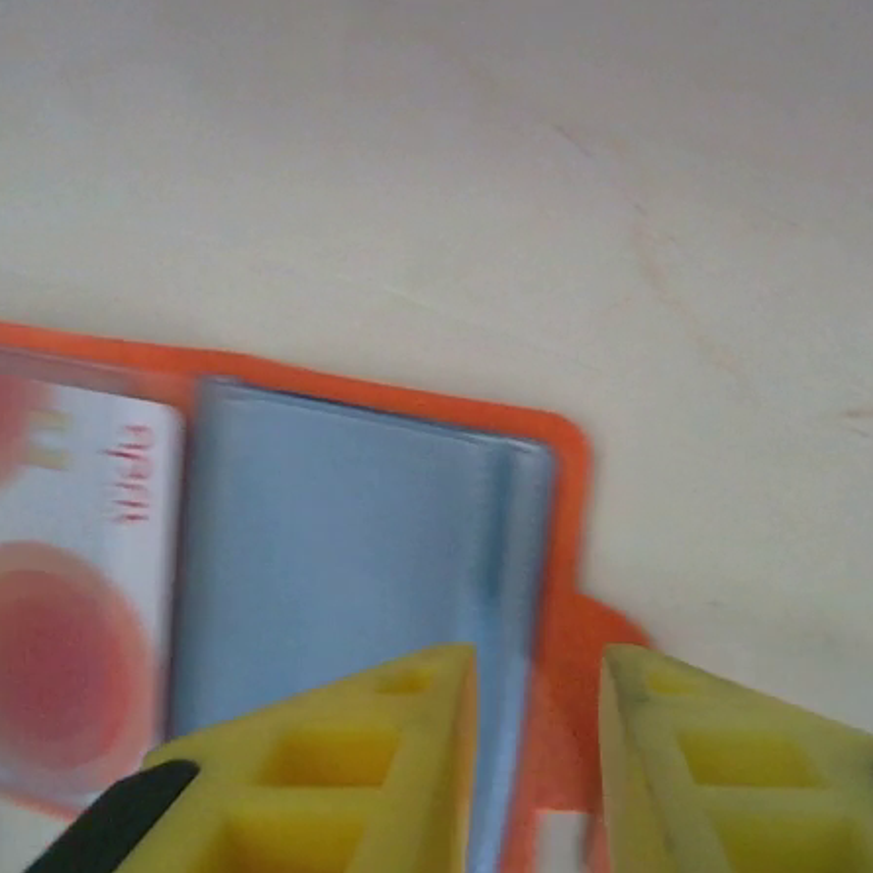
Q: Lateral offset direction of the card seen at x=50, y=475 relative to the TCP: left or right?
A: Left
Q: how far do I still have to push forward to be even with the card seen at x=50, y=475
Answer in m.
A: 0.061m
